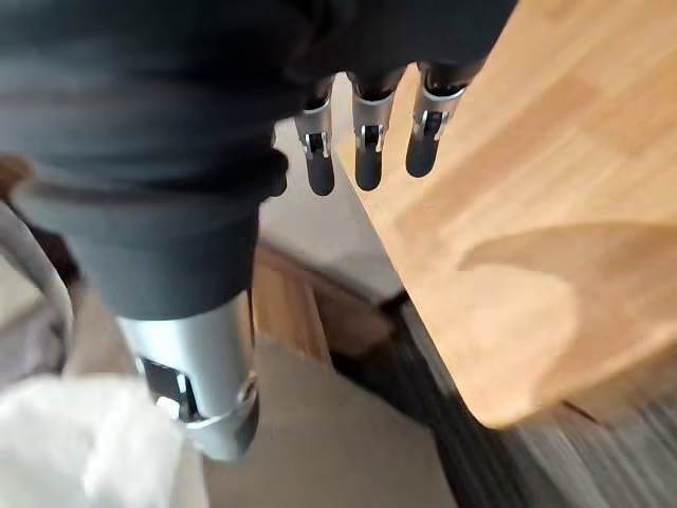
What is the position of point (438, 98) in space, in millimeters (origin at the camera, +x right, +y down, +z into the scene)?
(43, -64, 126)

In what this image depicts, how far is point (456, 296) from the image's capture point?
0.27 m

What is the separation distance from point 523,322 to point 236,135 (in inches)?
9.77

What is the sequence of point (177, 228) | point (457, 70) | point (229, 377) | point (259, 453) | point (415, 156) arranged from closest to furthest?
point (177, 228) < point (229, 377) < point (457, 70) < point (415, 156) < point (259, 453)

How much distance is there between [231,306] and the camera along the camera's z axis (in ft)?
0.21

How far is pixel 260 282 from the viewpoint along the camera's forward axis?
0.55 metres

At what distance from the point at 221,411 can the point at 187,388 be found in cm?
1.1

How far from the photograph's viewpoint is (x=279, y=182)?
0.06 meters

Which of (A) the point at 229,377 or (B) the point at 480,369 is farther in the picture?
(B) the point at 480,369

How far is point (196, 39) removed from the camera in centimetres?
3.6

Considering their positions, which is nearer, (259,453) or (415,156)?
(415,156)

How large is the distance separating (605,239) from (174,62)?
277mm

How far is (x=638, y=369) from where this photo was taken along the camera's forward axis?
19.4cm

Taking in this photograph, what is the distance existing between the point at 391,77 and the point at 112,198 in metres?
0.11

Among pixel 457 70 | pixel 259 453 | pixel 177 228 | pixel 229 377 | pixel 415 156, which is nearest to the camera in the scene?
pixel 177 228

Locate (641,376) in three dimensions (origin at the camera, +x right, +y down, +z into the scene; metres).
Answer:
(0.198, 0.066, 0.206)

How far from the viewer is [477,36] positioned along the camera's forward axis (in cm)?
7.1

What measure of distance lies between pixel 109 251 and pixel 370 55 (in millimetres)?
56

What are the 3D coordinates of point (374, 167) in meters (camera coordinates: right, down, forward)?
(0.026, -0.051, 0.168)

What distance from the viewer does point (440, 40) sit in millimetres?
68

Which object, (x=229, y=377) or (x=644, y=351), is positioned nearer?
(x=229, y=377)

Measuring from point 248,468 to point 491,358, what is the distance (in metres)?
0.23

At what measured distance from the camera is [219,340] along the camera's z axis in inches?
2.58
